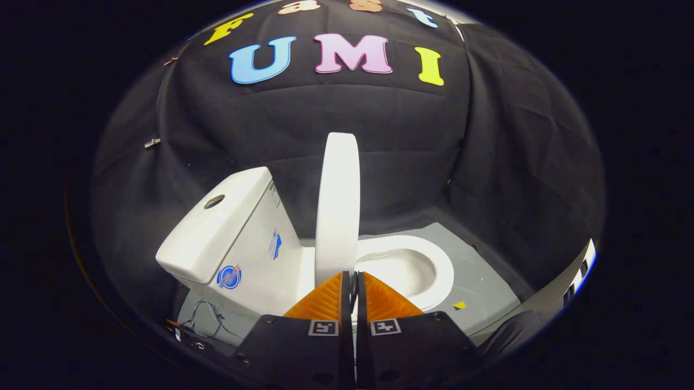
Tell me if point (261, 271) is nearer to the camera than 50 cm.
Yes.
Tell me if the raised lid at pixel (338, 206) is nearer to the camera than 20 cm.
Yes.
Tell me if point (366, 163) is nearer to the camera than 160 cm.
Yes.
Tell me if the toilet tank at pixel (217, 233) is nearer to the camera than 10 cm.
No.
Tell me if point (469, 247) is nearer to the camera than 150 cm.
Yes.
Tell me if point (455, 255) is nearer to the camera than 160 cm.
Yes.
